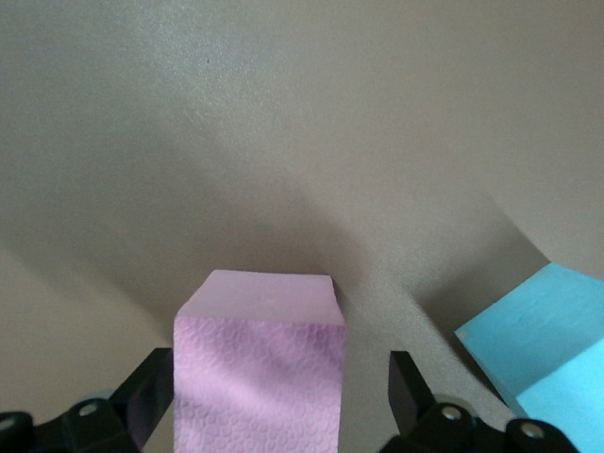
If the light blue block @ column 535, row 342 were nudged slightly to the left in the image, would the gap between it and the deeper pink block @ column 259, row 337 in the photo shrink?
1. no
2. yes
2
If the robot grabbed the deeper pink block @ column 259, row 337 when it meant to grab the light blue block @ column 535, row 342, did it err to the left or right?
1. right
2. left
2
